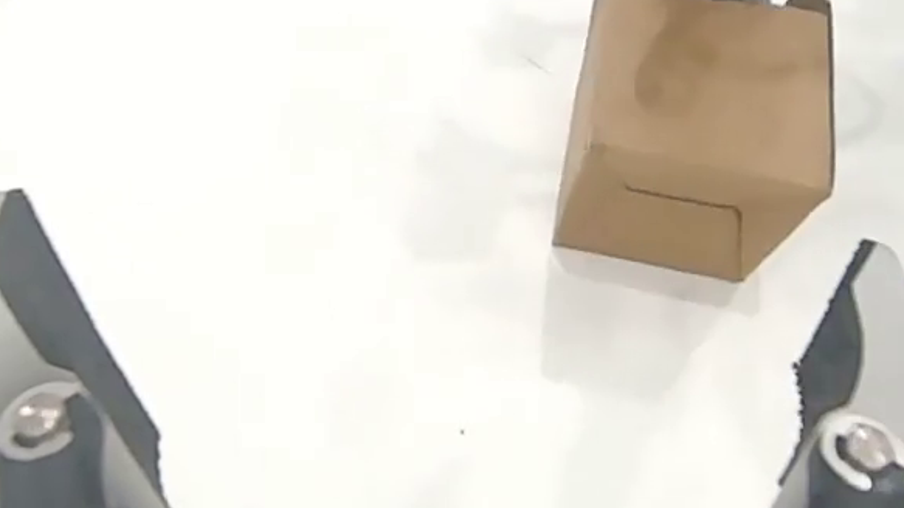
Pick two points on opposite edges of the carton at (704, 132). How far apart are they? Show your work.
Real span ≈ 10.6 cm
Endpoints: (678, 270), (730, 1)
Apparent span = √((730 - 678)² + (270 - 1)²) = 274 px
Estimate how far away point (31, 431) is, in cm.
7.2
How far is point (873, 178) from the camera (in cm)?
36.0
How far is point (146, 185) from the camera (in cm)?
30.8
